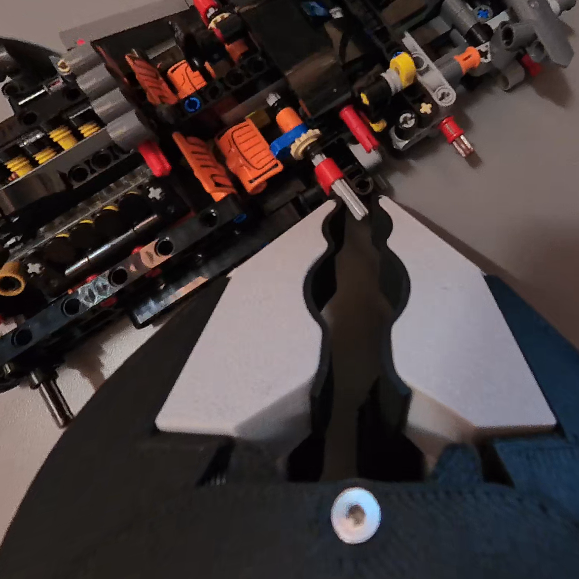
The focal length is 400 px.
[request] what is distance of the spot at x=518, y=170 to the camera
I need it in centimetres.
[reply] 13.9
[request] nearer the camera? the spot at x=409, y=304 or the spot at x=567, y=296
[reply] spot at x=409, y=304
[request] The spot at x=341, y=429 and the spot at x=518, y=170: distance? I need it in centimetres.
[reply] 11.9
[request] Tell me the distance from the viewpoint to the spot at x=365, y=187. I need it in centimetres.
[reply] 13.2
